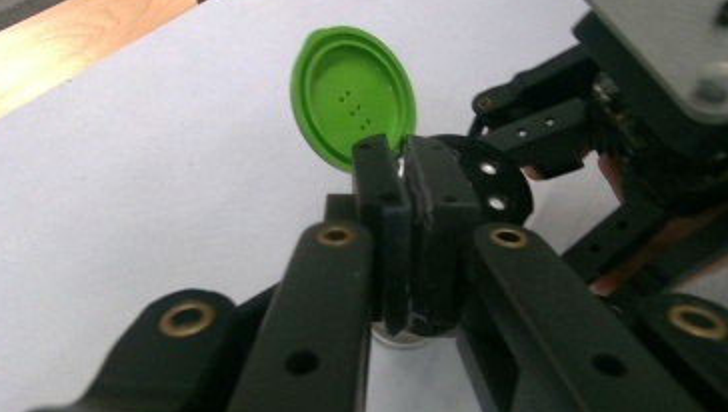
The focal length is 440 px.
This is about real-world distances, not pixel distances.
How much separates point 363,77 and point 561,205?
0.174 metres

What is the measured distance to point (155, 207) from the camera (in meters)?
0.225

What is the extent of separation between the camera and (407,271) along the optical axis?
85 millimetres

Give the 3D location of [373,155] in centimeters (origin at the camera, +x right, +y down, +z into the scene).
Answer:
(0.2, -1.1, 9.8)

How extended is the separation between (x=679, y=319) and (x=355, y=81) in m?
0.094

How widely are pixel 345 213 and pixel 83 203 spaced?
192mm

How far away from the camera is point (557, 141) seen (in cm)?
15.3

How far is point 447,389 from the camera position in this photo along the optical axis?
0.191m

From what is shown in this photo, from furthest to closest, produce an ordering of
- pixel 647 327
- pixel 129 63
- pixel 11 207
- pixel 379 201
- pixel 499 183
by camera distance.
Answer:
pixel 129 63 > pixel 11 207 > pixel 499 183 > pixel 379 201 > pixel 647 327

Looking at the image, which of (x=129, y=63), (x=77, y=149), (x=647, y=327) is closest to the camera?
(x=647, y=327)

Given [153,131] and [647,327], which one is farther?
[153,131]

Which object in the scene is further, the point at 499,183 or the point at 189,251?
the point at 189,251

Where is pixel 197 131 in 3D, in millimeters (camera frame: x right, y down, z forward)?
(-97, -44, 254)

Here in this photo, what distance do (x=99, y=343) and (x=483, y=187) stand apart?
0.175 meters

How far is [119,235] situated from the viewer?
215 mm

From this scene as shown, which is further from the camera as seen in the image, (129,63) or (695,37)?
(129,63)

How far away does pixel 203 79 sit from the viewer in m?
0.275

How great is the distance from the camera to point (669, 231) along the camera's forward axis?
0.126 meters

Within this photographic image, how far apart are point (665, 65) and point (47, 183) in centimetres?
26.5

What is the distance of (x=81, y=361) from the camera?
183mm

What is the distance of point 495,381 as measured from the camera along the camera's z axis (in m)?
0.074

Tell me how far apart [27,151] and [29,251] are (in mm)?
63

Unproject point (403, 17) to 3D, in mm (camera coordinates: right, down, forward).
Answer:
(30, -143, 331)
